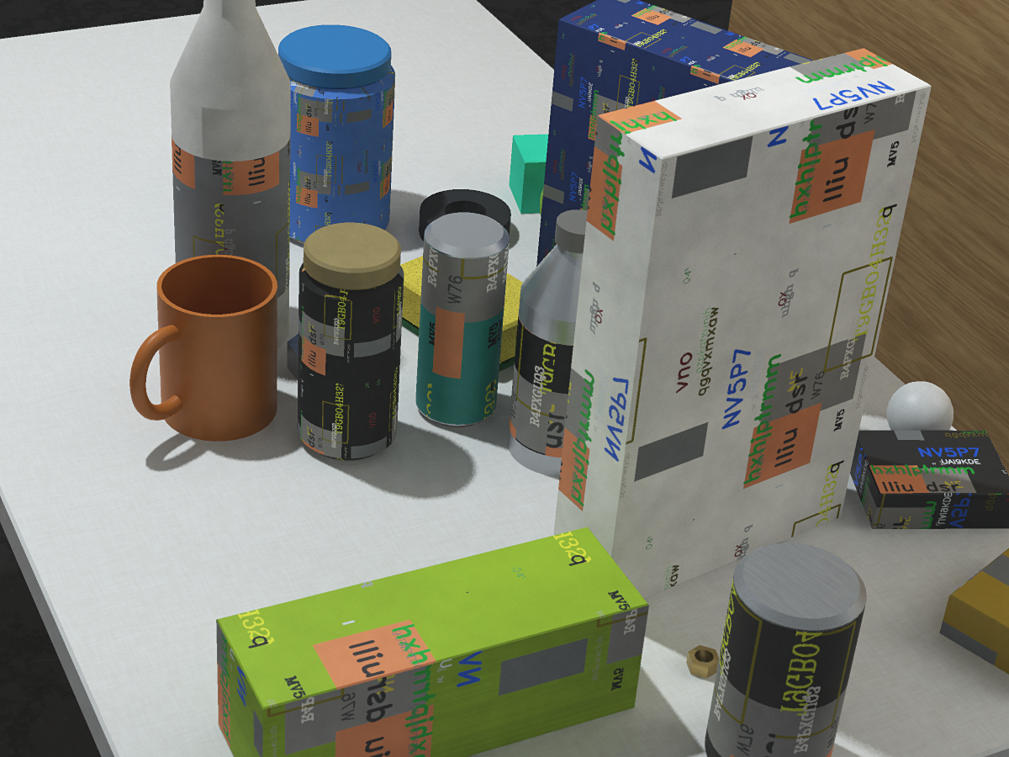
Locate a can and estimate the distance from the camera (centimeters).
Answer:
[461,318], 119.8 centimeters

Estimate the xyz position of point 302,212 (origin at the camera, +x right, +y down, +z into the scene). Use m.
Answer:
(-0.148, -0.121, 1.408)

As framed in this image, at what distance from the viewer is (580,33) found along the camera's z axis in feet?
4.095

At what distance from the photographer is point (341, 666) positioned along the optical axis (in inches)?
37.31

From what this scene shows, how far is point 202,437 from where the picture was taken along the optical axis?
47.96 inches

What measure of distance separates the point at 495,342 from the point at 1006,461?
2.408 feet

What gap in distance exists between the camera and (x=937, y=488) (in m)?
1.183

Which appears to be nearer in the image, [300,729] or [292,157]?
[300,729]

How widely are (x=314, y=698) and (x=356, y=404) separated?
286 millimetres

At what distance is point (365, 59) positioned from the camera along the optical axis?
136.3 cm

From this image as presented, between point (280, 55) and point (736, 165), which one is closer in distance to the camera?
point (736, 165)

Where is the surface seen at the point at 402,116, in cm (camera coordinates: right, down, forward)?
(-8.6, -21.9, 161.5)

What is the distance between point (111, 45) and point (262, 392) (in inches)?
23.31

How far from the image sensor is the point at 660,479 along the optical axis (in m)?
1.071

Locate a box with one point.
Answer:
(931, 479)

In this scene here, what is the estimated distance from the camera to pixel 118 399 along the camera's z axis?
1.250 metres

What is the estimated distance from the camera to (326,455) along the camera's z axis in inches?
47.43

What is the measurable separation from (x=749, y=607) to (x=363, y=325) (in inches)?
12.86

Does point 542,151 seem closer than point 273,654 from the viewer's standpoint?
No
